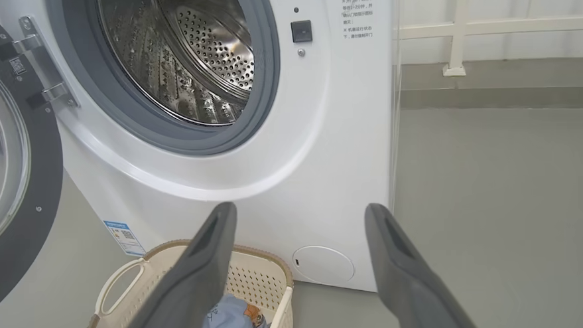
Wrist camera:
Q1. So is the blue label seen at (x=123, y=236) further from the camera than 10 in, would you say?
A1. Yes.

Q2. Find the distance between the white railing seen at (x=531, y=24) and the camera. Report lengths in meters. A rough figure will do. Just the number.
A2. 0.91

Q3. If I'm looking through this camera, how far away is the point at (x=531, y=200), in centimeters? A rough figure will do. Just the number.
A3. 67

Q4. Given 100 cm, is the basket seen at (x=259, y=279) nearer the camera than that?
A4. Yes.

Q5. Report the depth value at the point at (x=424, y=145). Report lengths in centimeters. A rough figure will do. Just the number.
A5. 88

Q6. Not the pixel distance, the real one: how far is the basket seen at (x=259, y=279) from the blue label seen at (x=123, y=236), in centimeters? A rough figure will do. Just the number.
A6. 32

